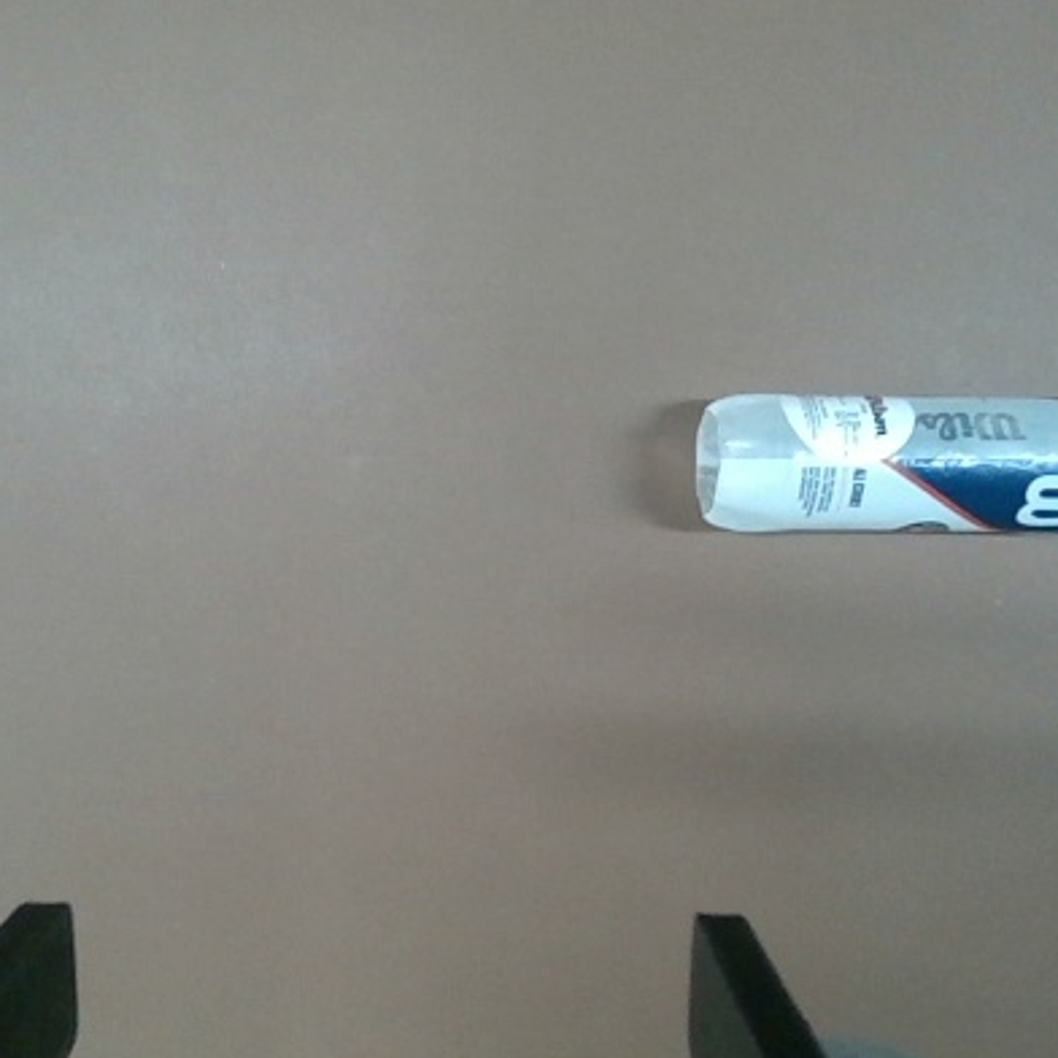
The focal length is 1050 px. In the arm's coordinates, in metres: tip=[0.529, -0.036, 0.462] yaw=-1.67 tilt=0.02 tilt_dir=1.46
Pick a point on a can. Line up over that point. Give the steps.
Can: pixel (781, 460)
Spot straight below the gripper: (451, 612)
Offset right in the image: about 0.176 m
Offset up in the image: about 0.085 m
Image right, in the arm's axes = (cos(yaw), sin(yaw)) = (cos(-1.67), sin(-1.67)) = (-0.099, -0.995)
Image up, in the arm's axes = (-sin(yaw), cos(yaw)) = (0.995, -0.099)
Move = offset right * image right + offset up * image up = 0.176 * (-0.099, -0.995) + 0.085 * (0.995, -0.099) = (0.067, -0.184) m
Goal = tip + move = (0.529, -0.036) + (0.067, -0.184) = (0.596, -0.220) m
Length of the move = sqrt(0.067^2 + (-0.184)^2) = 0.196 m
Lined up before moving (within 0.02 m)? 0.196 >= 0.02, so no
